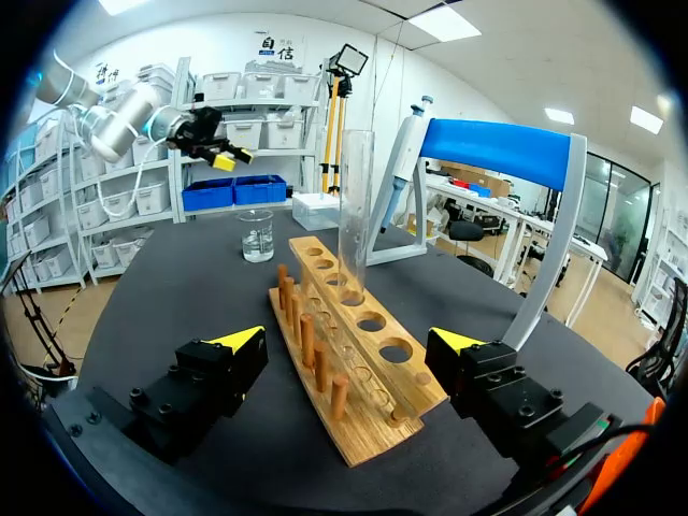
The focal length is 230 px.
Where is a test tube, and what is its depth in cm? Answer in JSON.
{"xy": [357, 145], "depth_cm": 13.1}
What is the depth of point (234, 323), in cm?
24.9
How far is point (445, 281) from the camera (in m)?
0.376
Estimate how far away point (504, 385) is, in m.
0.051
